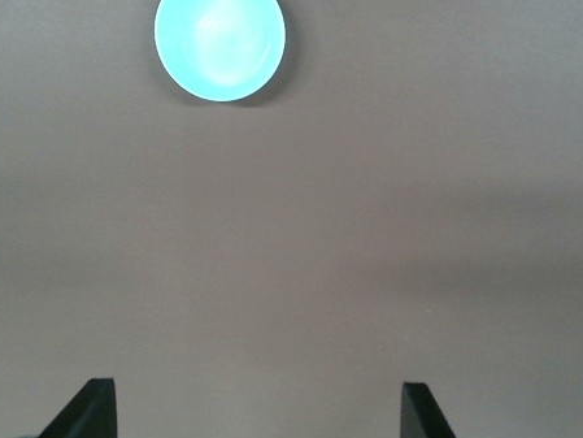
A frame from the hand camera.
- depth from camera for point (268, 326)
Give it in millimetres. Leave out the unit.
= 582
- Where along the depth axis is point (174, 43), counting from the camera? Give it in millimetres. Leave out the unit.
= 473
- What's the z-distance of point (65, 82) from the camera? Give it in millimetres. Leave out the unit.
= 512
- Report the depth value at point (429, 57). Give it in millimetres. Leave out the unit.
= 498
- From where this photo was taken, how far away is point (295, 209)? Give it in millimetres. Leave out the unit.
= 543
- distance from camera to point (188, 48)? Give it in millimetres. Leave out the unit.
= 481
